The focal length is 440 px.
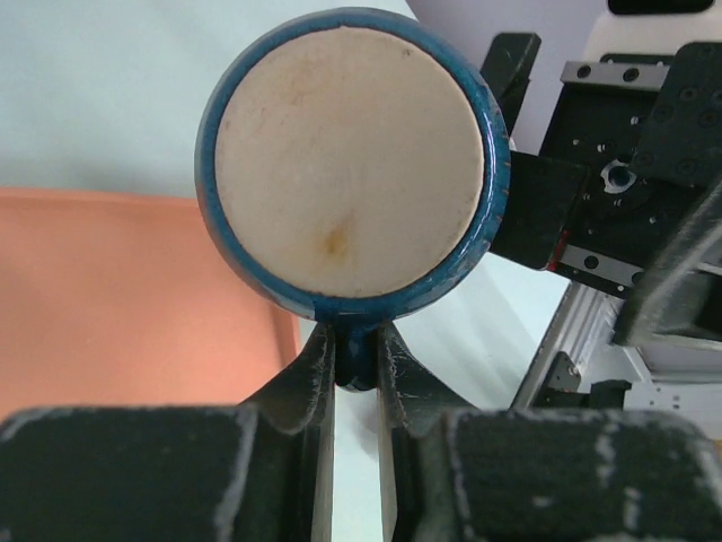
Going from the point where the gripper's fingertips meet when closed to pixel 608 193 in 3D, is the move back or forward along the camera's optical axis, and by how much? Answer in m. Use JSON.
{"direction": "forward", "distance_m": 0.045}

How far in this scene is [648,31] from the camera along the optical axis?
0.631 feet

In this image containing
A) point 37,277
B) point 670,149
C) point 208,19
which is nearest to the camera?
point 670,149

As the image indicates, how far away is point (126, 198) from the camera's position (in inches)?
14.56

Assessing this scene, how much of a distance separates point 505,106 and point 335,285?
141 mm

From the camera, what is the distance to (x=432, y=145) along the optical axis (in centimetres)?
10.4

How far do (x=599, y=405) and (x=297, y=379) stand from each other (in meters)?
0.614

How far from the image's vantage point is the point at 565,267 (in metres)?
0.206

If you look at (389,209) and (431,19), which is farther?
(431,19)

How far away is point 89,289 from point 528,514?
1.267 feet

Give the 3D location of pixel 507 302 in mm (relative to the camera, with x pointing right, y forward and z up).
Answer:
(222, 672, -49)

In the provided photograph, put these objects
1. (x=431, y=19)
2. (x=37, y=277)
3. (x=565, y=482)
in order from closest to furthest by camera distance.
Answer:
1. (x=565, y=482)
2. (x=37, y=277)
3. (x=431, y=19)

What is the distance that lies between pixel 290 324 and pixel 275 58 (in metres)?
0.344

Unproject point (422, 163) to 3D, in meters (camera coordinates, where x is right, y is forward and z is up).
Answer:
(0.014, 0.104, 0.025)

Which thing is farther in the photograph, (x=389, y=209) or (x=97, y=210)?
(x=97, y=210)

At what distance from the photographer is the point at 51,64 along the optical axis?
367mm

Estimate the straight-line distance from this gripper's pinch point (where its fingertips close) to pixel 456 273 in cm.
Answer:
5.1

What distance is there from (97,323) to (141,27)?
279 mm

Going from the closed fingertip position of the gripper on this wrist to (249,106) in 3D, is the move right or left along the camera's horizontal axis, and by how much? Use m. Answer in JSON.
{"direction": "left", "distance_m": 0.025}

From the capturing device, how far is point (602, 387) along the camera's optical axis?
0.598 metres

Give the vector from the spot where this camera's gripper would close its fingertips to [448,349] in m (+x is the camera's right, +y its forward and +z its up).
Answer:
(0.116, 0.431, -0.087)

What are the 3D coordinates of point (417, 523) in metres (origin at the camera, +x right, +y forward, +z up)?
(0.008, 0.061, -0.035)

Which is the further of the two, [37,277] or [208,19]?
[208,19]

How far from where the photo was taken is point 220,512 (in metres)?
0.037

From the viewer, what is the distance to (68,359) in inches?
12.93

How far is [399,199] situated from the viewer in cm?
10.5

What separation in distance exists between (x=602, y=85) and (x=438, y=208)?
0.142 m
